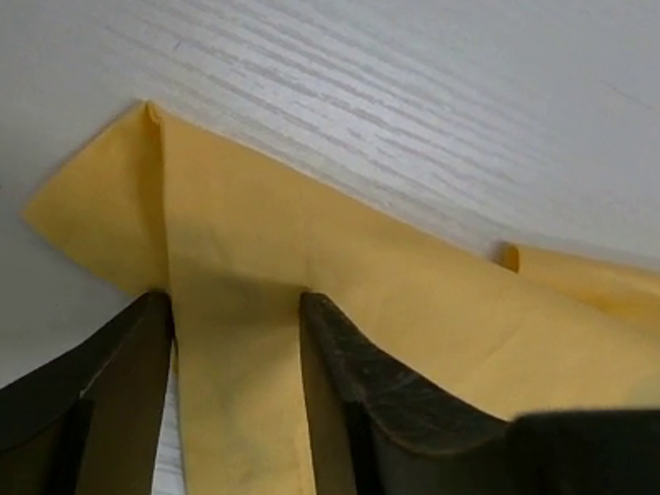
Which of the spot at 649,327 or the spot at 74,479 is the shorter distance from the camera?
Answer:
That would be the spot at 74,479.
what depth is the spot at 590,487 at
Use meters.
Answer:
I'd estimate 0.033 m.
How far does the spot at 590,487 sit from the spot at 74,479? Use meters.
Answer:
0.058 m
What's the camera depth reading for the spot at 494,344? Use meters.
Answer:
It's about 0.166 m away.
